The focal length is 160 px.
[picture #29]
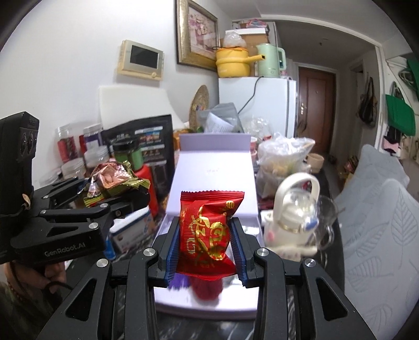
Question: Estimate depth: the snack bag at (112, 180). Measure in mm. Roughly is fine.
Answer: 130 mm

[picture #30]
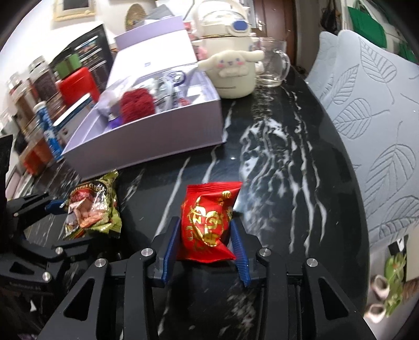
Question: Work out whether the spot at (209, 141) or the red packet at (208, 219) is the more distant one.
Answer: the spot at (209, 141)

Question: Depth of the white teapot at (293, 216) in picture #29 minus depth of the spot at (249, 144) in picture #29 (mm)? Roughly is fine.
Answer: -253 mm

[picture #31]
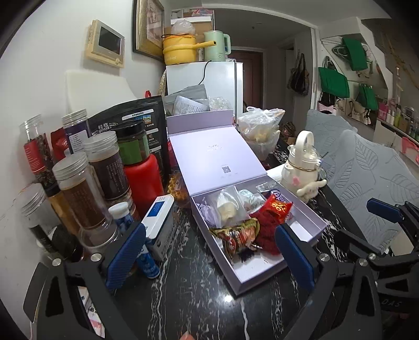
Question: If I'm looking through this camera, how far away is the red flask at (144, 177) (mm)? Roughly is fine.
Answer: 303 mm

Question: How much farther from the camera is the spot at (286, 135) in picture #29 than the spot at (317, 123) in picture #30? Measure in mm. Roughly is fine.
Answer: 706 mm

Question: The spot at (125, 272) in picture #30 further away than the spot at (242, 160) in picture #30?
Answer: no

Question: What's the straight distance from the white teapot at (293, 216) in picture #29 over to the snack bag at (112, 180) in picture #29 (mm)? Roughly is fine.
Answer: 253 mm

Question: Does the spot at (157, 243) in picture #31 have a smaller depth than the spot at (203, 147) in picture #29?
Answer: yes

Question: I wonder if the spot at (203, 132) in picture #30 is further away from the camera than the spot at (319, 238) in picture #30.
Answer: yes

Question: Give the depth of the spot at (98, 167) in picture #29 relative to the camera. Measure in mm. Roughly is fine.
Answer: 136 mm

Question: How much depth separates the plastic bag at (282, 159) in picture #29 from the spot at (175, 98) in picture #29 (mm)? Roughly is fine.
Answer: 321 mm

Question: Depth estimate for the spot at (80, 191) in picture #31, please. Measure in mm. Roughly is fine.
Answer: 163 mm

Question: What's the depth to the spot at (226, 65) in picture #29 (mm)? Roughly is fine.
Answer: 833 mm

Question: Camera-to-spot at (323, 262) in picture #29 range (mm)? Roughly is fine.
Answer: 265 mm

